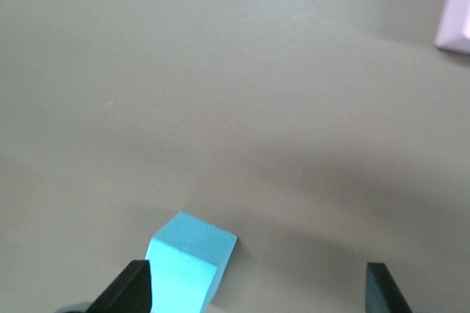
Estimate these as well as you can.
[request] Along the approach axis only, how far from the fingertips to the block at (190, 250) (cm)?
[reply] The block at (190, 250): 12.7 cm.
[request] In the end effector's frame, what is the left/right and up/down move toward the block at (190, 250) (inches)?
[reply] You'd move 2.6 in left and 1.8 in down.
